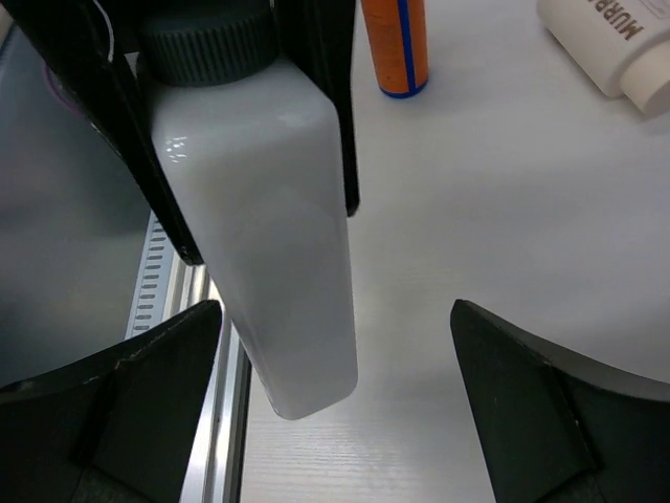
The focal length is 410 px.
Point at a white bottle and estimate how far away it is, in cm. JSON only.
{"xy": [249, 149], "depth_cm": 9.8}
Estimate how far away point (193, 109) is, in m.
0.10
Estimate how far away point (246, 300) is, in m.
0.13
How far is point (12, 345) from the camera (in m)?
0.45
